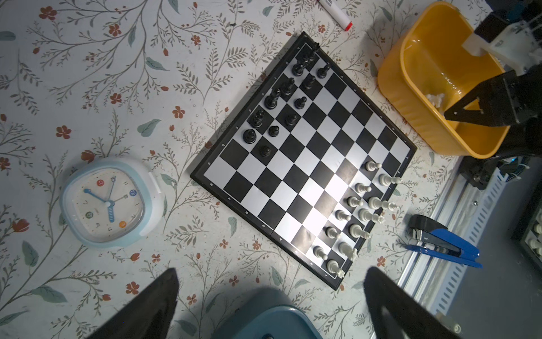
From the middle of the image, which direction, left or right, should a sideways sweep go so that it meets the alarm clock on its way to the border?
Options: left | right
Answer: left
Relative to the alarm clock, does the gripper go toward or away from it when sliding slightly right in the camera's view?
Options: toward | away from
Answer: away from
